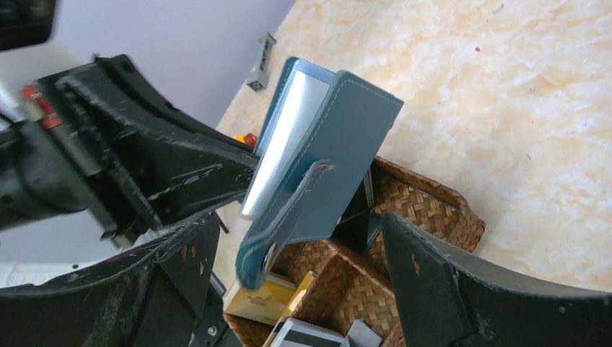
1. Along the gripper's pointing direction, how far is the fingertip plane from the wicker basket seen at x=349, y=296?
[1] 36 mm
[2] 23 mm
[3] 82 mm
[4] 54 mm
4
2. fingertips to the card holder seen at x=332, y=155 under 20 mm?
[1] Yes
[2] No
2
3. What lateral offset do the fingertips have to make up to be aligned with the wicker basket?
[1] left by 58 mm
[2] right by 58 mm
2
